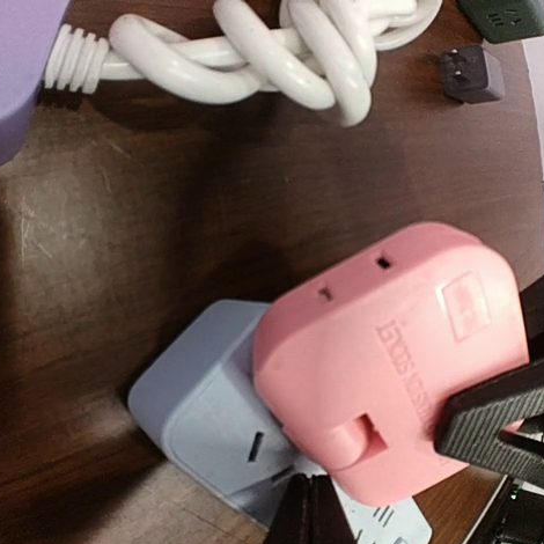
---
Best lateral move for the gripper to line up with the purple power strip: left.
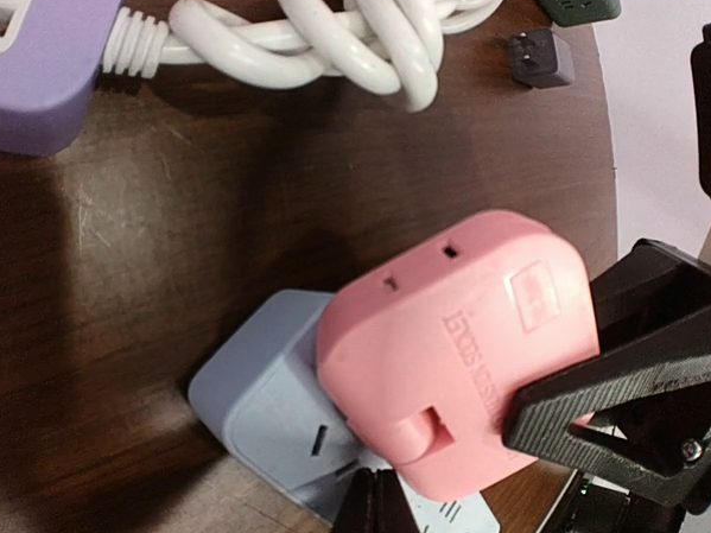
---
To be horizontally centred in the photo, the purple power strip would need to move right.
